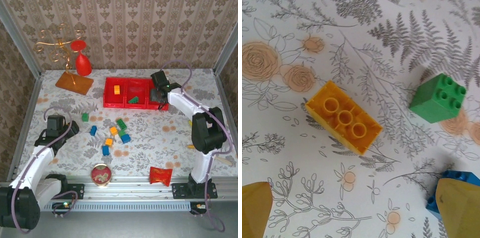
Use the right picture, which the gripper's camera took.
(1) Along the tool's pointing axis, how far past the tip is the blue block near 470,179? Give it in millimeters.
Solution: 66 mm.
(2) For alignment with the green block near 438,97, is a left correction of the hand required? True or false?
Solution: False.
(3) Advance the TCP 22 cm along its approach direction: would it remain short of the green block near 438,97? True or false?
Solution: False.
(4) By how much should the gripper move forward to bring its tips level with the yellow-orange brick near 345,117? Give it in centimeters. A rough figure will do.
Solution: 8 cm.
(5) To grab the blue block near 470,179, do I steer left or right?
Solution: Right.
